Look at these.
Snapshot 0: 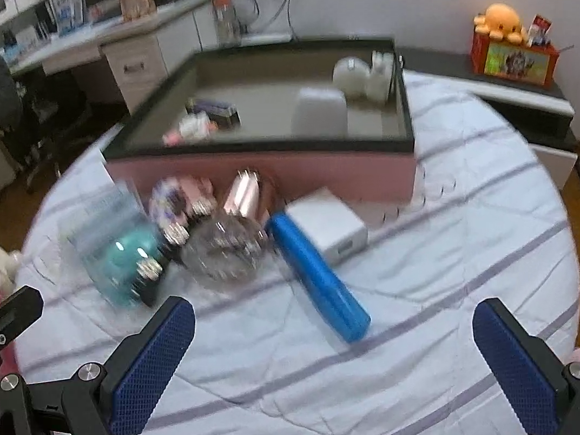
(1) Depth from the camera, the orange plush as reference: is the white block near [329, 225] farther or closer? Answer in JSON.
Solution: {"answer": "closer"}
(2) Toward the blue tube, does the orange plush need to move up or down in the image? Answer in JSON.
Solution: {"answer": "down"}
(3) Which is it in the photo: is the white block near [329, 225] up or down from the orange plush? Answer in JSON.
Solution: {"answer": "down"}
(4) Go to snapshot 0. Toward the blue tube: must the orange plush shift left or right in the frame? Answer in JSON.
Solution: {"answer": "left"}
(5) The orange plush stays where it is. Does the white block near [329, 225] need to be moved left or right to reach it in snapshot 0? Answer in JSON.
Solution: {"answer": "right"}
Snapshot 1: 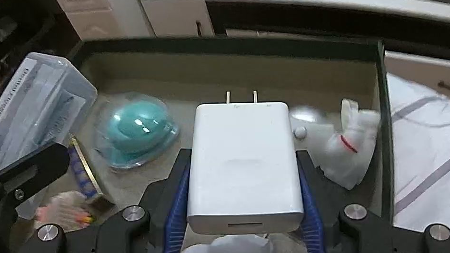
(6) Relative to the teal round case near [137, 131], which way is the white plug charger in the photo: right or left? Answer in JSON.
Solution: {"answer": "right"}
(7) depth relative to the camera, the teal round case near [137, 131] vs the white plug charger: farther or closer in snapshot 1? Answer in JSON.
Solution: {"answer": "farther"}
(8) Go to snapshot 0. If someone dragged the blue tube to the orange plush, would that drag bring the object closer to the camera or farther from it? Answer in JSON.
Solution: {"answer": "farther"}
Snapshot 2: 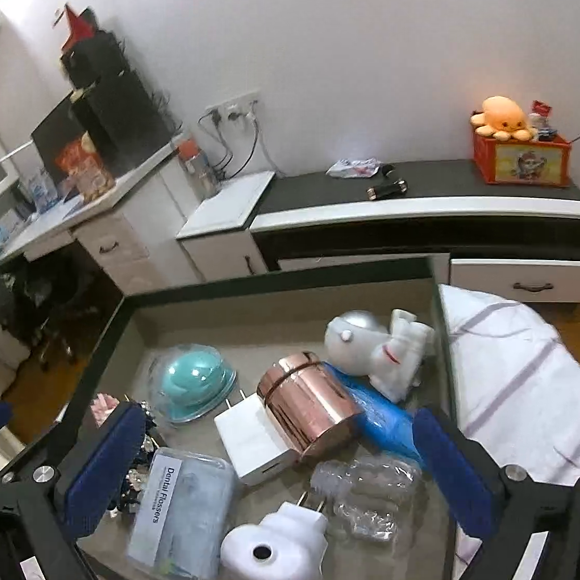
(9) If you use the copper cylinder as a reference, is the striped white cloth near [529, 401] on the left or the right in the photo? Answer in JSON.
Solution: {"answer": "right"}
